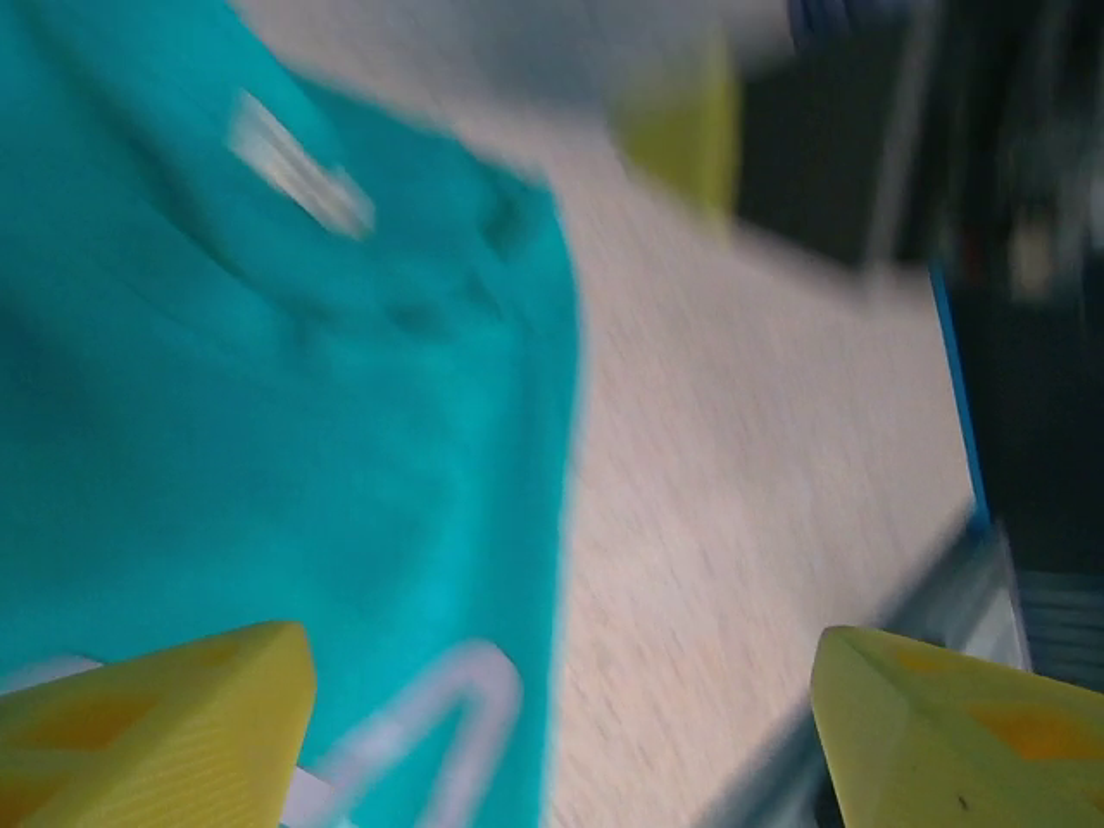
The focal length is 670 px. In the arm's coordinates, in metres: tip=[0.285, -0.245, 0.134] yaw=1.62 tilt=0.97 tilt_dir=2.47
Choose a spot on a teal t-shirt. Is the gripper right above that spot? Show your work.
Teal t-shirt: pixel (288, 326)
Spot straight below the gripper: (276, 605)
Error right in the picture ≈ -0.002 m
Error up in the picture ≈ 0.072 m
Picture right, in the arm's axes = (cos(yaw), sin(yaw)) = (cos(1.62), sin(1.62)) = (-0.049, 0.999)
Picture up, in the arm's axes = (-sin(yaw), cos(yaw)) = (-0.999, -0.049)
Move = error right * picture right + error up * picture up = -0.002 * (-0.049, 0.999) + 0.072 * (-0.999, -0.049) = (-0.072, -0.006) m
Goal = tip + move = (0.285, -0.245) + (-0.072, -0.006) = (0.213, -0.251) m
Distance to move = sqrt((-0.072)^2 + (-0.006)^2) = 0.072 m
Lined up (within 0.02 m)? 0.072 >= 0.02, so no
